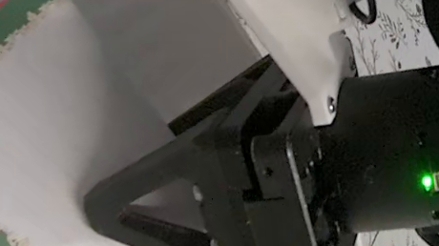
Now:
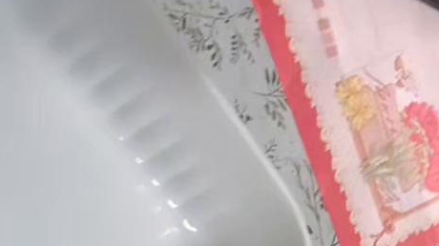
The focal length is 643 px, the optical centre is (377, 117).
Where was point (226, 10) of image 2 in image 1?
out of view
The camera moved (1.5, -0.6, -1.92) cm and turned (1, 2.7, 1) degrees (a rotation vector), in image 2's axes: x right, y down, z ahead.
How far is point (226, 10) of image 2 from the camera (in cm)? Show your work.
Same point in image 1: out of view, so can't triangulate
Depth ~ 48.1 cm
